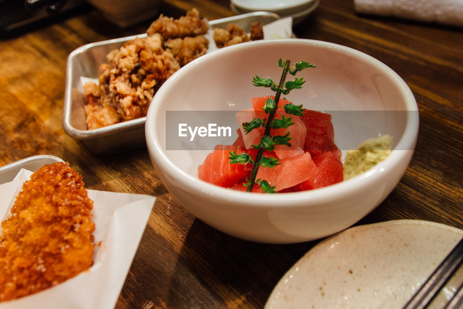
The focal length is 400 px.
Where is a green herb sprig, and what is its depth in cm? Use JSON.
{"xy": [272, 123], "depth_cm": 19.1}
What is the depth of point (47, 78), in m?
0.35
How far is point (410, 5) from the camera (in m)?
0.38
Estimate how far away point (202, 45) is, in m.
0.29
